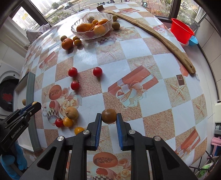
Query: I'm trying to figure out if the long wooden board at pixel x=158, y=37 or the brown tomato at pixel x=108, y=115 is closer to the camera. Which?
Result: the brown tomato
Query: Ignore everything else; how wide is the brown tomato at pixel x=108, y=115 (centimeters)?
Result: 2.1cm
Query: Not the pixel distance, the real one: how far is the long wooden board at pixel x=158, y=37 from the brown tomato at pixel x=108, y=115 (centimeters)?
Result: 23.5cm
